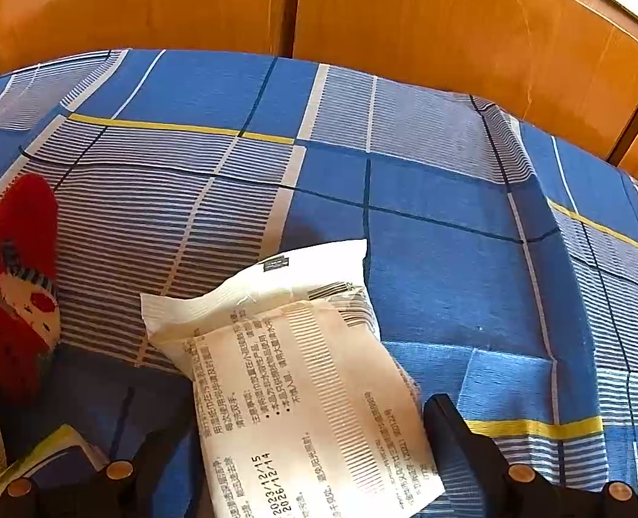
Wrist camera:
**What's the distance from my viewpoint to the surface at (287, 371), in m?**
Around 0.101 meters.

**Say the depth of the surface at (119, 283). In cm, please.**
Close to 13.7 centimeters.

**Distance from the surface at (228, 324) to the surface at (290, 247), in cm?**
Approximately 5.8 centimeters.

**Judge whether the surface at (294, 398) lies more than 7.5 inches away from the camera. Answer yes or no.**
no

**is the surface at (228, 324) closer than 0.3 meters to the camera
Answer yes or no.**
yes

